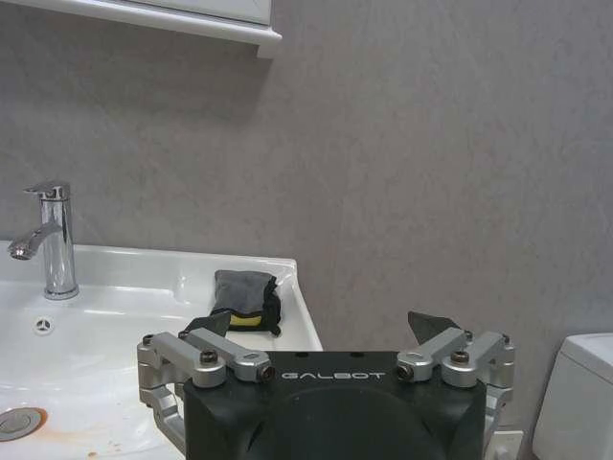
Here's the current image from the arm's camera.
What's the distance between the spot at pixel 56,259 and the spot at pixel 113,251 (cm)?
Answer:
About 9.2 cm, straight-line.
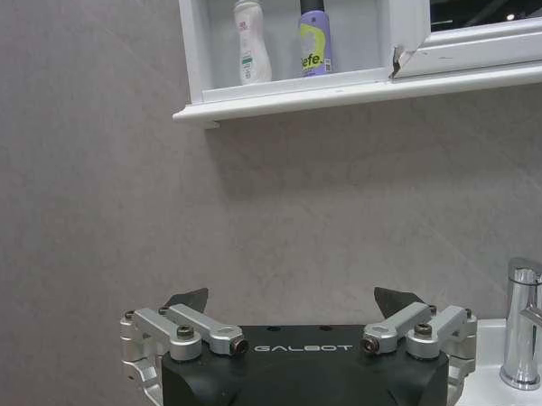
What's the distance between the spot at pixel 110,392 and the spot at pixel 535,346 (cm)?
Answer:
About 75.9 cm, straight-line.
